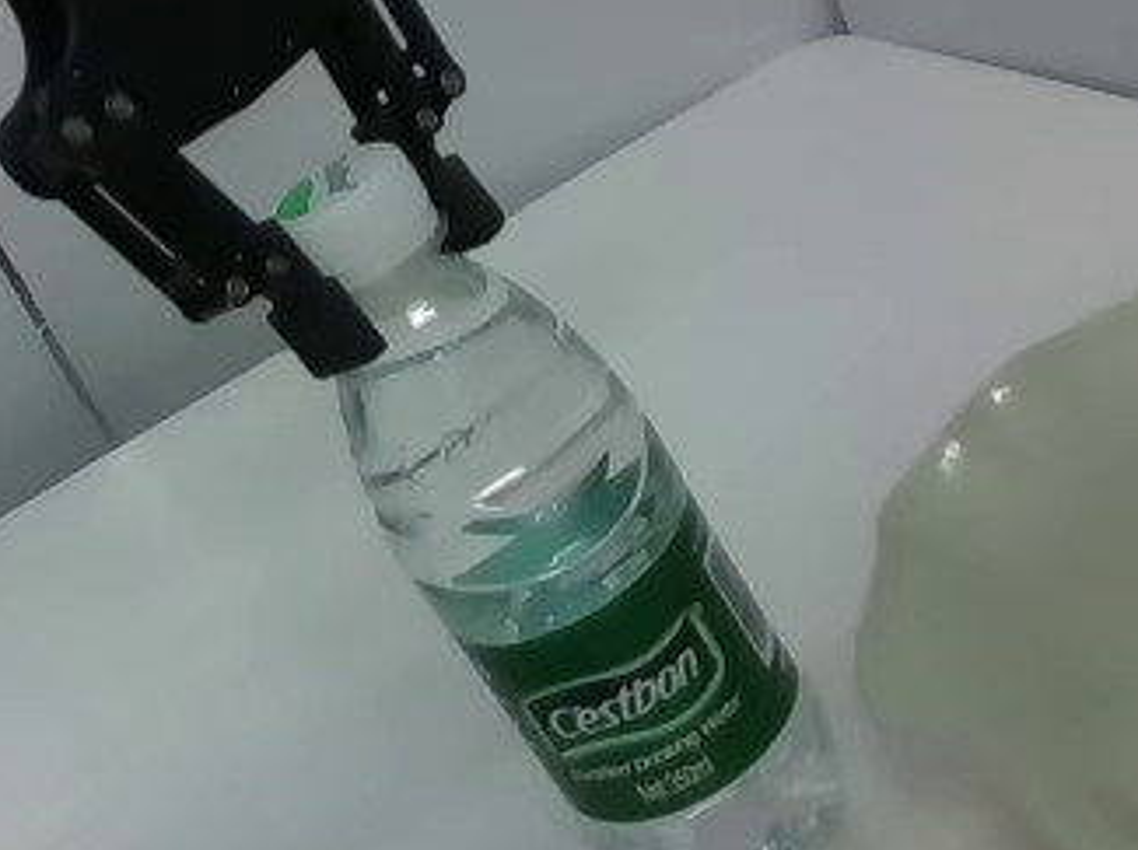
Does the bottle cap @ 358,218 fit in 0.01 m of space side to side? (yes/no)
No.
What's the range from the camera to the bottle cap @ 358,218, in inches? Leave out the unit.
15.8
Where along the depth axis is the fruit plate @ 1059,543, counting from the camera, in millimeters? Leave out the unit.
492
